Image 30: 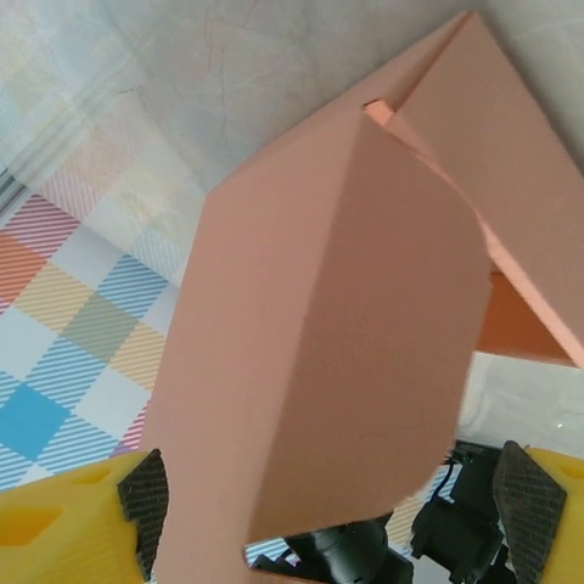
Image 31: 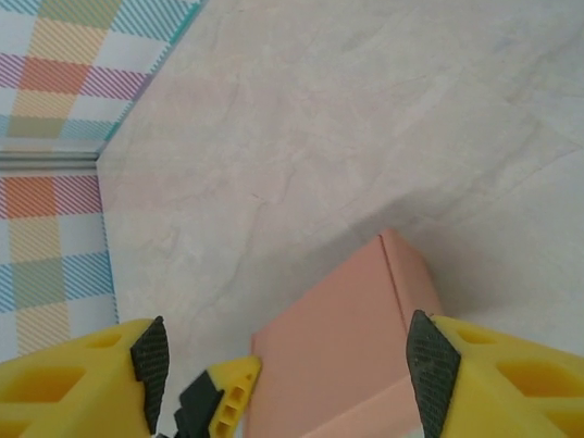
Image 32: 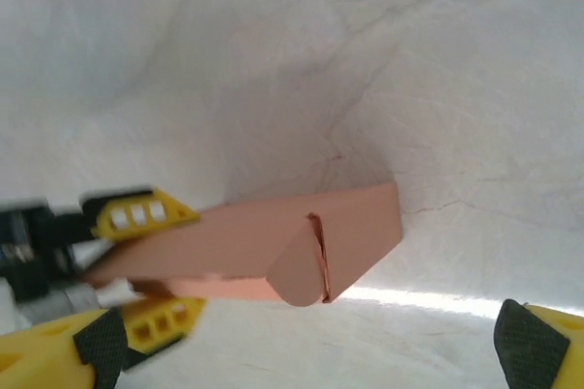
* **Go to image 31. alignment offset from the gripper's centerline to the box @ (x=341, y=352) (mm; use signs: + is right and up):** (33, -131)
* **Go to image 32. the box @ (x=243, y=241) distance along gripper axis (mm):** 74
